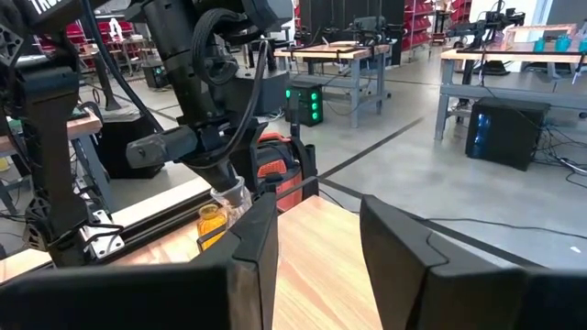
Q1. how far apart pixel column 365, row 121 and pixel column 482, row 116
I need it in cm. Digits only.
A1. 130.1

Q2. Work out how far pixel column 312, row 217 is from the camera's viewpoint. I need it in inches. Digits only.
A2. 16.6

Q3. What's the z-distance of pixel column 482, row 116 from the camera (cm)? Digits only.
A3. 253.4

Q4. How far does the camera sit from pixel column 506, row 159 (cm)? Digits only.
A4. 244.0

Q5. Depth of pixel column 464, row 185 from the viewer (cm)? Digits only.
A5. 218.0

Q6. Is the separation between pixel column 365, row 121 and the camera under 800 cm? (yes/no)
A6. Yes

